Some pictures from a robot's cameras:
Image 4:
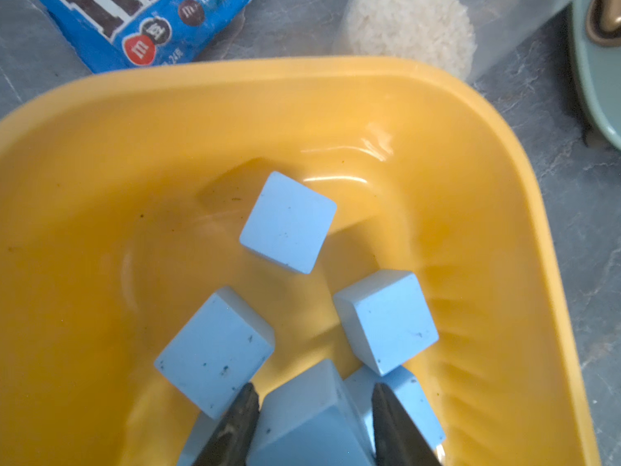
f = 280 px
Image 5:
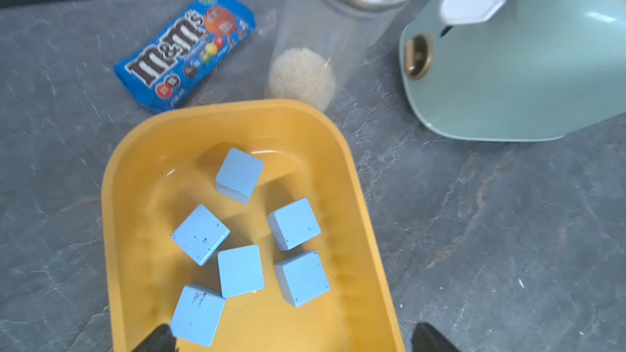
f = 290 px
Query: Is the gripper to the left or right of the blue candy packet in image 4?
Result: right
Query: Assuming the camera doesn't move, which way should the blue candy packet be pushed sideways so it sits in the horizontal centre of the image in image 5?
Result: right
